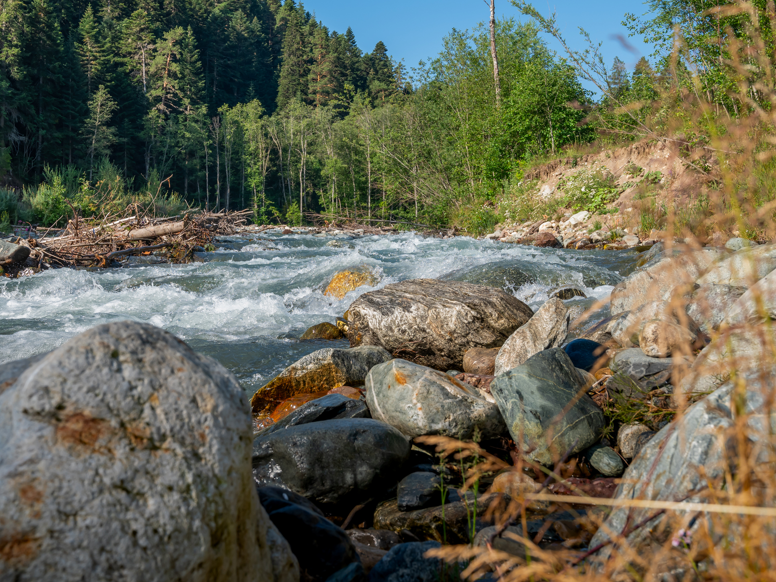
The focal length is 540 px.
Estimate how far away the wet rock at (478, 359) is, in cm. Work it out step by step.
Edges: (462, 361), (495, 361)
Real size ≈ 29.1 cm
Apparent size = 495 − 462 = 33 px
Distance = focal length × real size ÷ apparent size = 540 × 29.1 ÷ 33 = 476.2 cm
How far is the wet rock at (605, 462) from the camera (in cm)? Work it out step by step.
Edges: (591, 447), (620, 475)
Real size ≈ 21.5 cm
Apparent size = √((620 − 591)² + (475 − 447)²) = 40 px
Distance = focal length × real size ÷ apparent size = 540 × 21.5 ÷ 40 = 290.2 cm
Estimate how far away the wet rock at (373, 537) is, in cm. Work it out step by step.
Edges: (347, 530), (399, 542)
Real size ≈ 25.9 cm
Apparent size = √((399 − 347)² + (542 − 530)²) = 53 px
Distance = focal length × real size ÷ apparent size = 540 × 25.9 ÷ 53 = 263.9 cm
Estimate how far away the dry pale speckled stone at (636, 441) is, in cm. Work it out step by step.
Edges: (646, 426), (621, 455)
Real size ≈ 21.0 cm
Apparent size = √((646 − 621)² + (455 − 426)²) = 38 px
Distance = focal length × real size ÷ apparent size = 540 × 21.0 ÷ 38 = 298.4 cm
